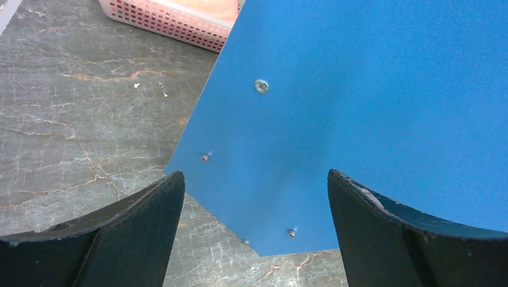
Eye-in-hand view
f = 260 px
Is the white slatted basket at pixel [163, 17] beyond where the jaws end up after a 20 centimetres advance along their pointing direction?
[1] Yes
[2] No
1
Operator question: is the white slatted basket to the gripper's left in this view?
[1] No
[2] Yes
2
